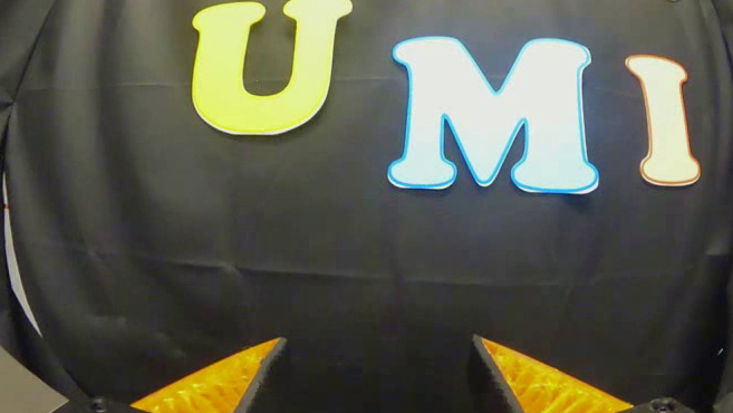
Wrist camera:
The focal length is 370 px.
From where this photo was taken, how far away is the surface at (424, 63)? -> 22.5 inches.
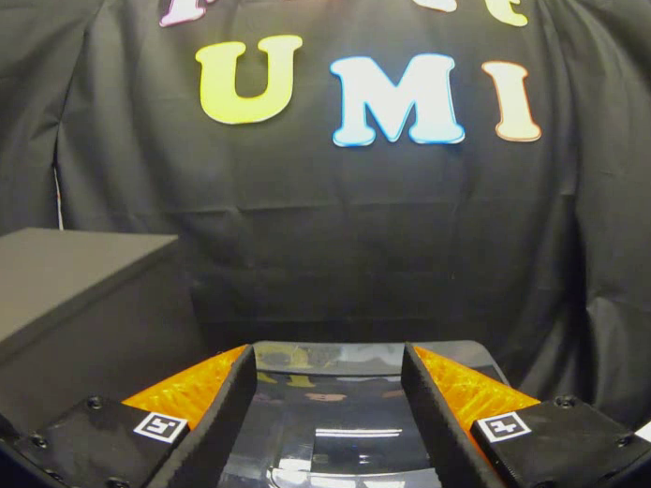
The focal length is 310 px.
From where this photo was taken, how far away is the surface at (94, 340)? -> 7.4 inches.
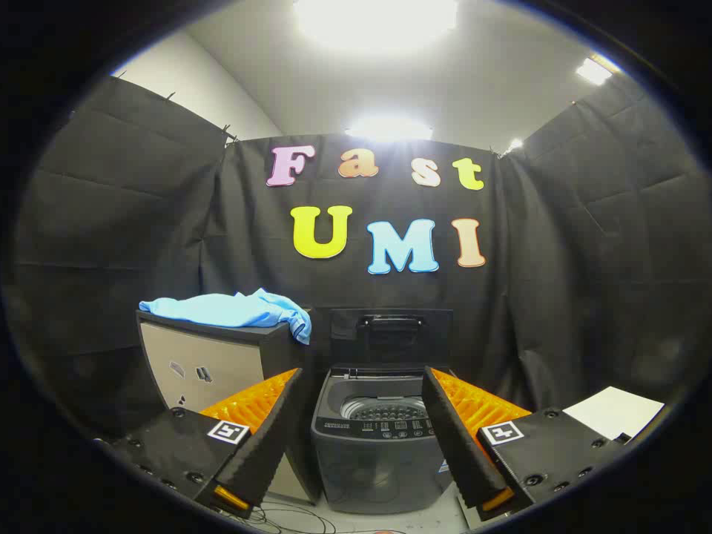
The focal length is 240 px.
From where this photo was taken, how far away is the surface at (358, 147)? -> 52.9 inches.
